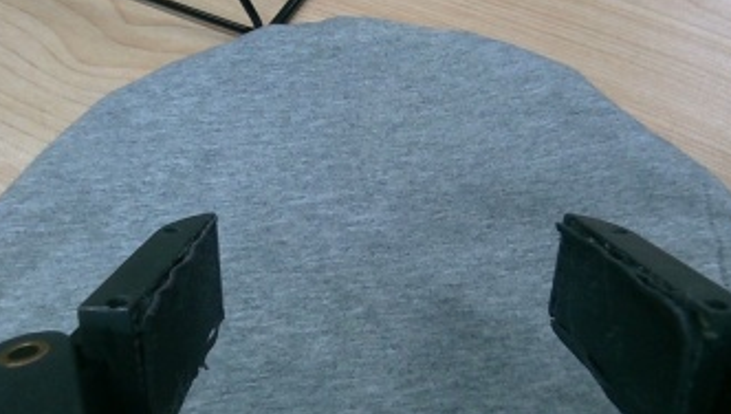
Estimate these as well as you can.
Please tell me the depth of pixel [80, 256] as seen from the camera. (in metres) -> 0.136 m
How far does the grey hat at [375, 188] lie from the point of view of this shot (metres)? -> 0.148 m
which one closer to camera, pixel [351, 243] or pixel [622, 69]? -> pixel [351, 243]
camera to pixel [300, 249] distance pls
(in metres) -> 0.139 m
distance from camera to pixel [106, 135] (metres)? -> 0.153 m
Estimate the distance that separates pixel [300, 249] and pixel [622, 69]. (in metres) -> 0.136 m
